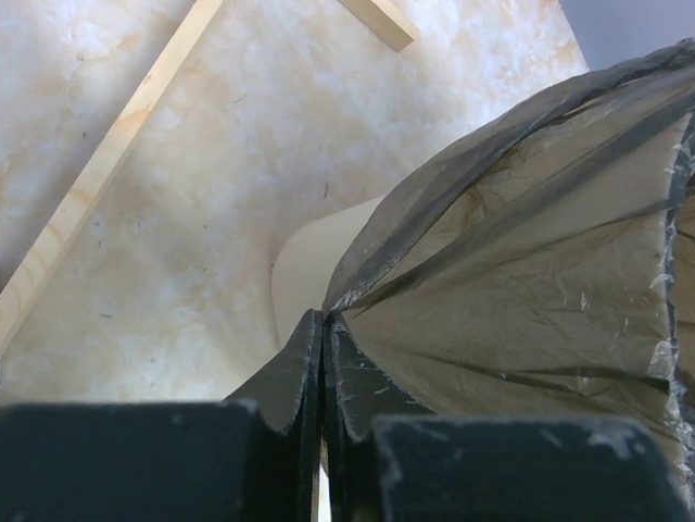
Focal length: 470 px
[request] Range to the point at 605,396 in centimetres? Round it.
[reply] Looks like 12 centimetres.
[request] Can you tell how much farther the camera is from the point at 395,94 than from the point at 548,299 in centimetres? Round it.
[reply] 26 centimetres.
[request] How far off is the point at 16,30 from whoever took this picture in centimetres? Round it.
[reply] Close to 26 centimetres.
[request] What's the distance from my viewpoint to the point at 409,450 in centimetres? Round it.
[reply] The point at 409,450 sits about 3 centimetres away.
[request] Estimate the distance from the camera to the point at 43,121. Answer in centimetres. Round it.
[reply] I'd say 27 centimetres.
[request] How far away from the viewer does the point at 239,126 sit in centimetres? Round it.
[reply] It's about 32 centimetres away.
